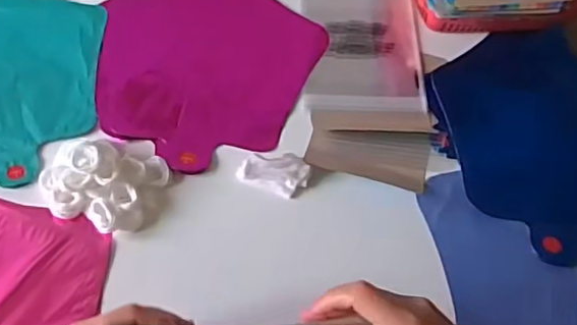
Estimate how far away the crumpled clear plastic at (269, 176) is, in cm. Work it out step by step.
Opposite edges: (242, 161), (307, 185)
Actual size: about 6.3 cm
Size in the image = sqrt((307 - 242)^2 + (185 - 161)^2) = 69 px
Focal length: about 580 px
Depth = focal length * actual size / size in the image = 580 * 6.3 / 69 = 53.0 cm
